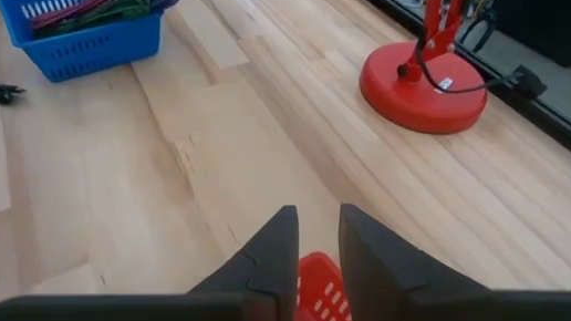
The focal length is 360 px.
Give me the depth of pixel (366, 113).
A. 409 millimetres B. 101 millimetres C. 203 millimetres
A. 409 millimetres
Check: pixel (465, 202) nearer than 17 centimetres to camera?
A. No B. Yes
A. No
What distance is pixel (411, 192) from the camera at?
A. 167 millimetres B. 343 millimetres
B. 343 millimetres
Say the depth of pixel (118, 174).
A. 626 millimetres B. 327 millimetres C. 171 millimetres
B. 327 millimetres
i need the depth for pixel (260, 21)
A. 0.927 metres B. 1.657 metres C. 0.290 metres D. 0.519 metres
D. 0.519 metres
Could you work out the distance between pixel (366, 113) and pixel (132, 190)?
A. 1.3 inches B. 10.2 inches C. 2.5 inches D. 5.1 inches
B. 10.2 inches
